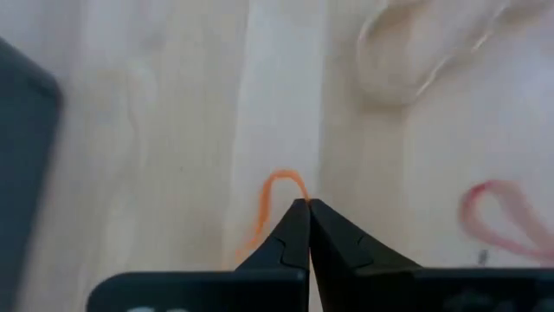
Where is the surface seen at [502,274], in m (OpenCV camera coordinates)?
(0.028, 0.014, 0.034)

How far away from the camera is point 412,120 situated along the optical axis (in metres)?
0.161

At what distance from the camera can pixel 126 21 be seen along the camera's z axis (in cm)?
16.7

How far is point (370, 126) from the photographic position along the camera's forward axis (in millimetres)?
160

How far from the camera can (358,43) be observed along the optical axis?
0.548ft

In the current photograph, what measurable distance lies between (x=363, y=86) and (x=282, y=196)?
7.9 cm

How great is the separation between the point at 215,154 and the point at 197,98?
0.114ft

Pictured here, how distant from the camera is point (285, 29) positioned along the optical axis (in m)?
0.168

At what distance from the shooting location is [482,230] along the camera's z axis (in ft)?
0.502

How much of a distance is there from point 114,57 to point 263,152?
105 mm

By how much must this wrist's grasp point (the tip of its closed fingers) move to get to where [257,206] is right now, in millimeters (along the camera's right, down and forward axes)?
(-22, 7, 44)

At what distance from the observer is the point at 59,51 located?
16.3cm

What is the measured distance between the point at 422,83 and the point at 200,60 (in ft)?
0.432

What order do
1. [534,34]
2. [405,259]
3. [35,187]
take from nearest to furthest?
[405,259] < [35,187] < [534,34]

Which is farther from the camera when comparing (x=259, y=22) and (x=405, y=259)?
(x=259, y=22)

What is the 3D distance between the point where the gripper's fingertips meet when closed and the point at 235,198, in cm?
5.6

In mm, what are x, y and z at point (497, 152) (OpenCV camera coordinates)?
(125, -4, 159)

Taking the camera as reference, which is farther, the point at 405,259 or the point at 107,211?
the point at 107,211

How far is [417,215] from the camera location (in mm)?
154

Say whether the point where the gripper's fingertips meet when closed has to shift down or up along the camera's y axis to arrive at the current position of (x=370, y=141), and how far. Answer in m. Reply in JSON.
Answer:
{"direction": "up", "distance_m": 0.029}

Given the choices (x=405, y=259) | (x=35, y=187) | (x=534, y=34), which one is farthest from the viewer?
(x=534, y=34)

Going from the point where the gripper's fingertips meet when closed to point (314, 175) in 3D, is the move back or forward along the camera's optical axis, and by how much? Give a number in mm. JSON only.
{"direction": "forward", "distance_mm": 46}

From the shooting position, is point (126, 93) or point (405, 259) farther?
point (126, 93)

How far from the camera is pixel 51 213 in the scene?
14.9 cm

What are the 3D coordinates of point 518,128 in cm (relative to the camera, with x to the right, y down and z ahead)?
(13.9, -1.8, 16.1)

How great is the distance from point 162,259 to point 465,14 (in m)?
0.228

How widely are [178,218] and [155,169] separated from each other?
3.0 centimetres
